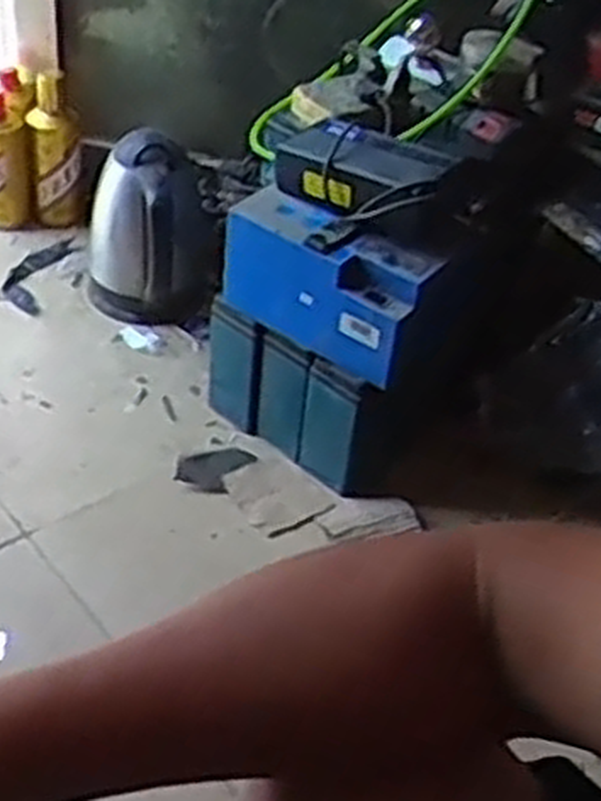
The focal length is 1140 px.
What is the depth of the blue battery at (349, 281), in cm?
120.4
